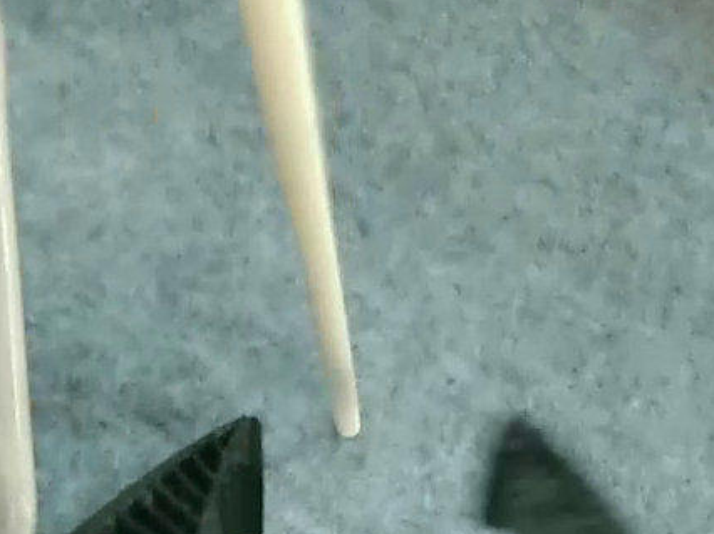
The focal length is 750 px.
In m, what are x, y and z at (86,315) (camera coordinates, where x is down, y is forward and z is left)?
(0.010, 0.159, 0.058)

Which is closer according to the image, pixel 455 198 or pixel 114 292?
pixel 114 292

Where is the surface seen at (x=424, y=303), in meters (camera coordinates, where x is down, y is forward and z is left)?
(0.009, 0.191, -0.017)

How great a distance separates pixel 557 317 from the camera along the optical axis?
205mm

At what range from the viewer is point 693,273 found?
9.05 inches

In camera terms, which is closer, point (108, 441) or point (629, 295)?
point (108, 441)

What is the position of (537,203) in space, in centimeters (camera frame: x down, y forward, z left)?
(-1.8, 21.7, -5.1)

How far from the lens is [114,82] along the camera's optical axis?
0.182 m

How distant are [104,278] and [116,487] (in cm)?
4.5

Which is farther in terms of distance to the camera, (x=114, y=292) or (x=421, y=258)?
(x=421, y=258)

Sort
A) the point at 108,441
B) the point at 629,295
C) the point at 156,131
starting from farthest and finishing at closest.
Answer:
the point at 629,295 > the point at 156,131 > the point at 108,441

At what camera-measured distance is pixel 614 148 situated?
23.7 cm

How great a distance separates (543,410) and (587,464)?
17mm

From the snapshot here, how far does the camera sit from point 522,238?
0.690 ft

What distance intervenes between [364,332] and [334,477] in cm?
3.6

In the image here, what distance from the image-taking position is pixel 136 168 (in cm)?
17.6

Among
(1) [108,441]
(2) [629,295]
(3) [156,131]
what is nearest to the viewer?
(1) [108,441]

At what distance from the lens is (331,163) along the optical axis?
196 mm

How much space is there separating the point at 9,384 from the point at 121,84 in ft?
0.253

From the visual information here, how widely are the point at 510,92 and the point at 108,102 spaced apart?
11.7 cm

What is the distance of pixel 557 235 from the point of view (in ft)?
0.707

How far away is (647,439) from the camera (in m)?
0.201

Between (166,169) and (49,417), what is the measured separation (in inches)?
2.49
